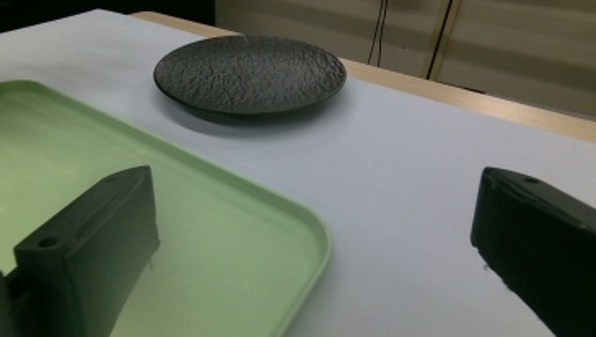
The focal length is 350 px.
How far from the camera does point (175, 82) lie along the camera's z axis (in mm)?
359

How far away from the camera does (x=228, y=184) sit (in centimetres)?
25.6

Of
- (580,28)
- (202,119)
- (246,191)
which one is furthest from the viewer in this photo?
(580,28)

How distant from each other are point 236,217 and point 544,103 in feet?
4.871

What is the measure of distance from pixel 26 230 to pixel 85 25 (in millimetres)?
435

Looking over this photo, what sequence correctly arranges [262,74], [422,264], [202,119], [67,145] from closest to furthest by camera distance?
[422,264] < [67,145] < [202,119] < [262,74]

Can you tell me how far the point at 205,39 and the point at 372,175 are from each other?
0.959 ft

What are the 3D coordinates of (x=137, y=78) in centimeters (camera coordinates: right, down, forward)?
(-18.3, -10.2, 39.1)

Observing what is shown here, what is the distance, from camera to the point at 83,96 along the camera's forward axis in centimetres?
35.3

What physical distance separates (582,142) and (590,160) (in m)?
0.033

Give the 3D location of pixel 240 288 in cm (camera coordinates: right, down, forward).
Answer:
(-3.2, 6.6, 19.5)

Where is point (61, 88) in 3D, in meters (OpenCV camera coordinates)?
(-0.254, -0.085, 0.361)

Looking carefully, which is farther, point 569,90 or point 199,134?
point 569,90

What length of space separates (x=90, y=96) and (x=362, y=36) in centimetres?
133.4

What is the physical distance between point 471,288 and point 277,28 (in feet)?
5.329

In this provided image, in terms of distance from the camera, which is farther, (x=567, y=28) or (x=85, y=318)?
(x=567, y=28)

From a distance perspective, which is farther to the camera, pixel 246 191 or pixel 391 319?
pixel 246 191

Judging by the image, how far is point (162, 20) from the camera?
2.229ft

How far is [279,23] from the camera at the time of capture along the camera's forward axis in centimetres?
162.9

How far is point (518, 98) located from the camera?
1372 mm

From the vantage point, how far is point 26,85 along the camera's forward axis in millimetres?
342

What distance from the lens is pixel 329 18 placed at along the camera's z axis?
4.975ft

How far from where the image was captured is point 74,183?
0.816 feet
